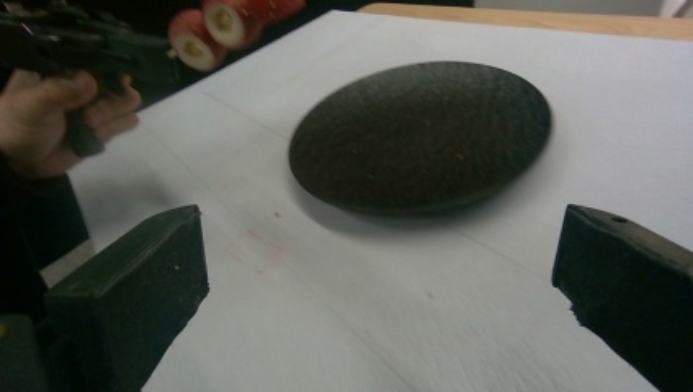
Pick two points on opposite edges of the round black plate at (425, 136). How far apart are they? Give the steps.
Physical size ≈ 20.0 cm
Edges: (293, 138), (548, 138)
Size in the image = 548 - 293 = 255 px
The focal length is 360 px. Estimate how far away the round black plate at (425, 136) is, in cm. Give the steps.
Depth = focal length * physical size / size in the image = 360 * 20.0 / 255 = 28.2 cm
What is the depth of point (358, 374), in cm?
18.1
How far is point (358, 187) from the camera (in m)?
0.261
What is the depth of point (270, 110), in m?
0.422
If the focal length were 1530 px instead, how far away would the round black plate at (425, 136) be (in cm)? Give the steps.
Depth = focal length * physical size / size in the image = 1530 * 20.0 / 255 = 120.0 cm
